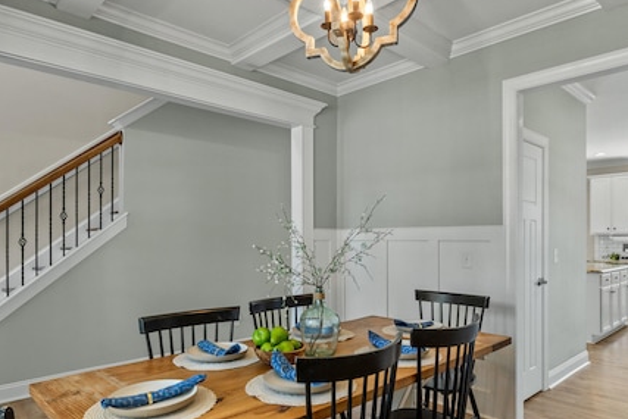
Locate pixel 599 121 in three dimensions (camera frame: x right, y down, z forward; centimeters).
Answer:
(346, -105, 556)

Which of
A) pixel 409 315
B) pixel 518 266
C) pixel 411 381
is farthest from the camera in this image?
pixel 409 315

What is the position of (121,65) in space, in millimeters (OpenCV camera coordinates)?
(-1207, -895, 2932)

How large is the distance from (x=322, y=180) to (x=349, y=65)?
2.41 metres

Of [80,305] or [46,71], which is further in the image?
[80,305]

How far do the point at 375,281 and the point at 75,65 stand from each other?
271 cm

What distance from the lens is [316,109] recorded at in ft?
13.6

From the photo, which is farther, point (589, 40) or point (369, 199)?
point (369, 199)

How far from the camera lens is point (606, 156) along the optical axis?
771cm

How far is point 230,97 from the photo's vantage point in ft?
11.5

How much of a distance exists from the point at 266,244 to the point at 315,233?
48.6 inches

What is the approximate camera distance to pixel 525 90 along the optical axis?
3132 mm

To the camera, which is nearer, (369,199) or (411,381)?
(411,381)

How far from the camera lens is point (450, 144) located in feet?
11.4

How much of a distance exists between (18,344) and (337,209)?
296 centimetres

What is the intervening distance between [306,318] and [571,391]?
303cm

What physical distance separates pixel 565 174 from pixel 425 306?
1.89m

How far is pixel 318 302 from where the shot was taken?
6.18 feet

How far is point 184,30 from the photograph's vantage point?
3.19 meters

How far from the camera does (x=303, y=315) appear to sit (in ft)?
6.15

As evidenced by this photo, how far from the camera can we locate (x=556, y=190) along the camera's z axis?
406 centimetres

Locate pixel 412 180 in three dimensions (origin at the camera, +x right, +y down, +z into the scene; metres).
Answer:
(0.81, -0.23, 3.72)

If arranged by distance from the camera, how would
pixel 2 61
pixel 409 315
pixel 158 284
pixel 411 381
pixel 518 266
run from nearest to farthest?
1. pixel 411 381
2. pixel 2 61
3. pixel 518 266
4. pixel 409 315
5. pixel 158 284
